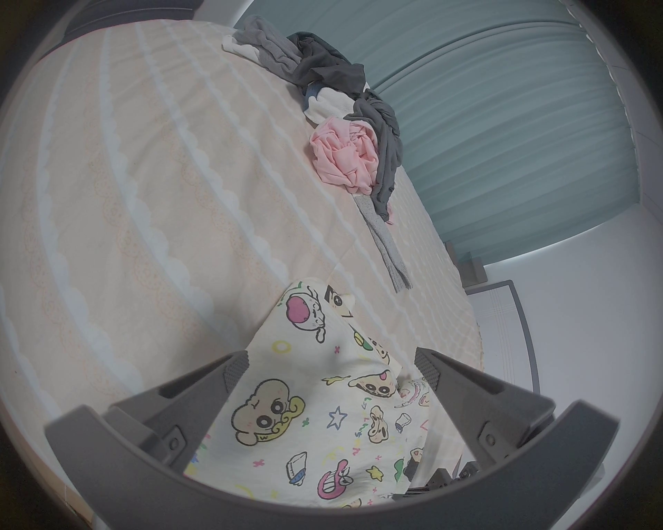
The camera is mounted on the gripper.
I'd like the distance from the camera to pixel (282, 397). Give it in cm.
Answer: 10.0 centimeters
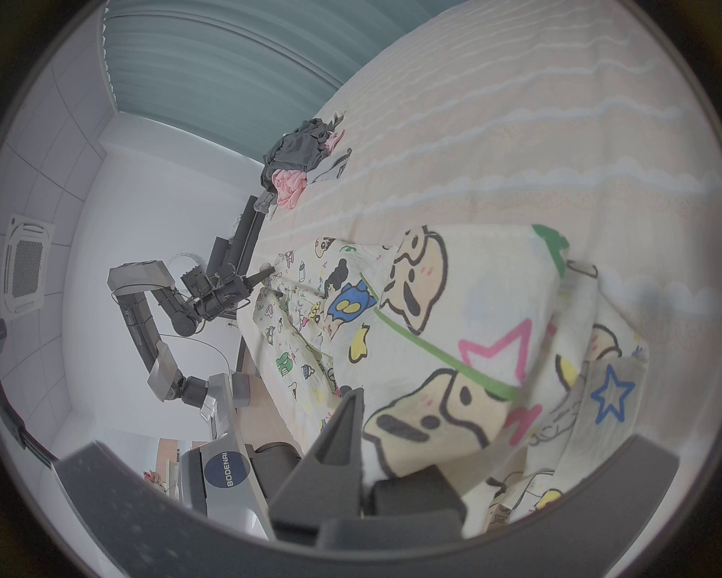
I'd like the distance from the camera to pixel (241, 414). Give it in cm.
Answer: 207.7 centimeters
